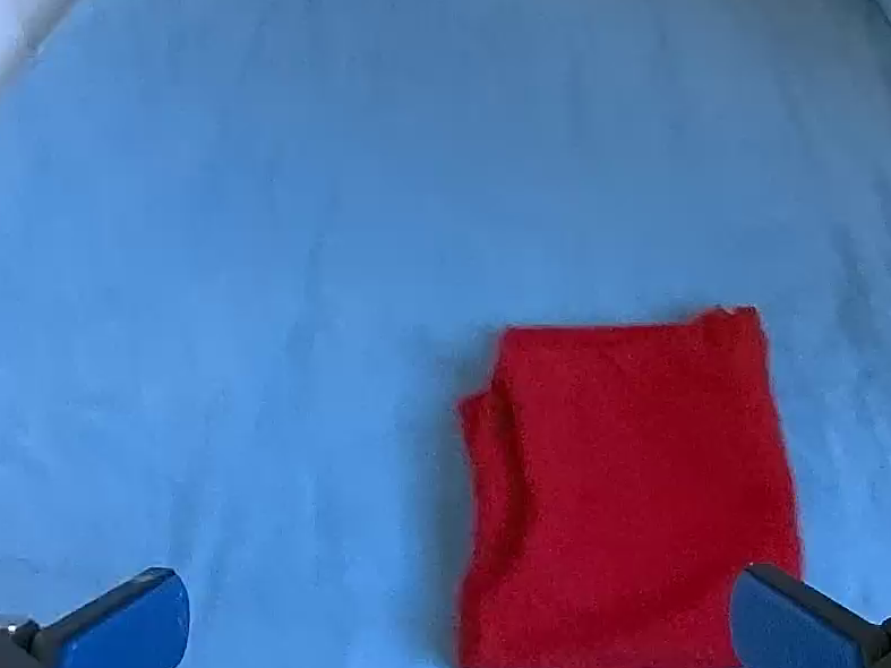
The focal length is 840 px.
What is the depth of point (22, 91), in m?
0.87
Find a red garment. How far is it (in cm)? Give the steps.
Location: (623, 490)
Opposite edges: (470, 490), (795, 490)
Apparent span = 795 - 470 = 325 px
Real span ≈ 22.7 cm
Distance from the camera = focal length × real span / apparent span = 840 × 22.7 / 325 = 58.7 cm
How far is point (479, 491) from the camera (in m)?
0.57
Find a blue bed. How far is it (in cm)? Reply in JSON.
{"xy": [267, 230], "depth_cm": 74.1}
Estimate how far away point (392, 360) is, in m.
0.65
